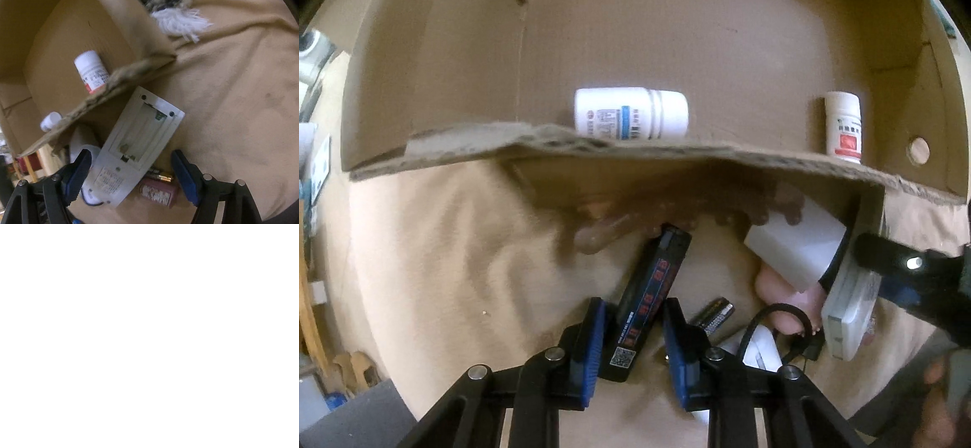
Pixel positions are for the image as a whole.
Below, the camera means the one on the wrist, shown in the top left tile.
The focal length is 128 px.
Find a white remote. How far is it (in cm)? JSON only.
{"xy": [143, 140], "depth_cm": 9.2}
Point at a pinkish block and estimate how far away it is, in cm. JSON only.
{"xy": [157, 194], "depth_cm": 10.4}
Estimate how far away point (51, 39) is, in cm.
14.1
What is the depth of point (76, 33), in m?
0.12
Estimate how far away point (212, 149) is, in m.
0.09
